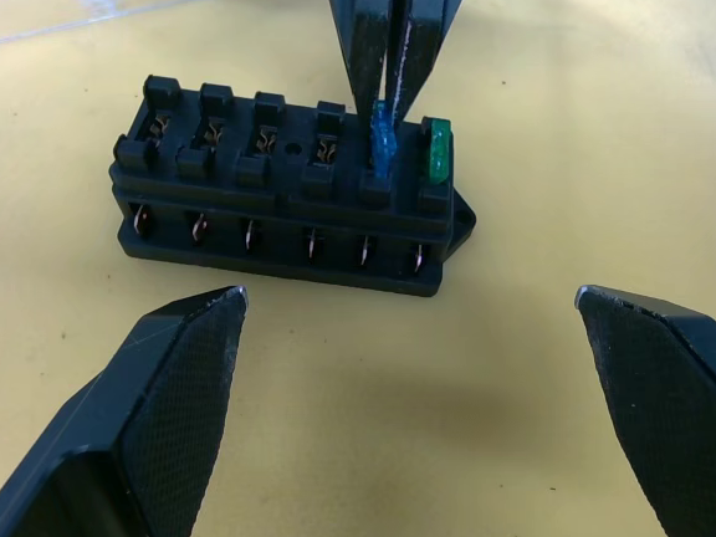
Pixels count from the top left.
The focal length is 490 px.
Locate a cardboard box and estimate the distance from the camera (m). Not visible
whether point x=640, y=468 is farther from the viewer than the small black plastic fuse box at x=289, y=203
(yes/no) No
